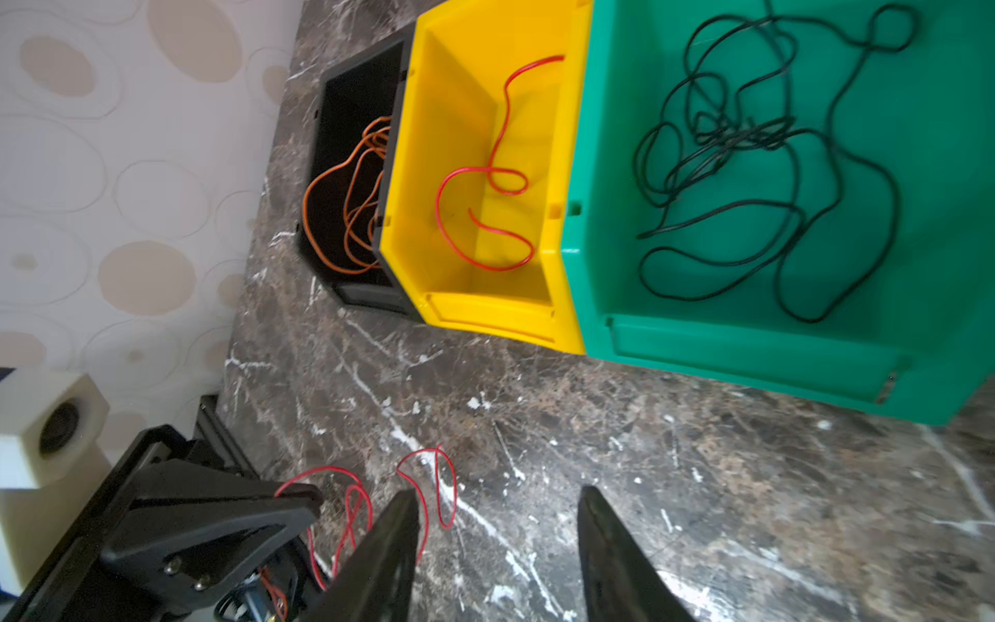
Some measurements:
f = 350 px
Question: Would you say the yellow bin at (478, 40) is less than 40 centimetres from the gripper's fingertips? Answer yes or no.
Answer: yes

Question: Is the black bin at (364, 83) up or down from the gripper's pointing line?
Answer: up

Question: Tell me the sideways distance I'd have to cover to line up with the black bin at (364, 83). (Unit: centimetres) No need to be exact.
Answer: 10 left

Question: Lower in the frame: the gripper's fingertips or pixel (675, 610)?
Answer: pixel (675, 610)

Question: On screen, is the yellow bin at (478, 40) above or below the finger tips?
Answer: above

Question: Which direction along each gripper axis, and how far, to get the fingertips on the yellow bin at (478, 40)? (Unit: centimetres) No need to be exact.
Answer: 1 left, 13 up, 20 forward

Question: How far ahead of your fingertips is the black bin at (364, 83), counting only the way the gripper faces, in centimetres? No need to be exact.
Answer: 27

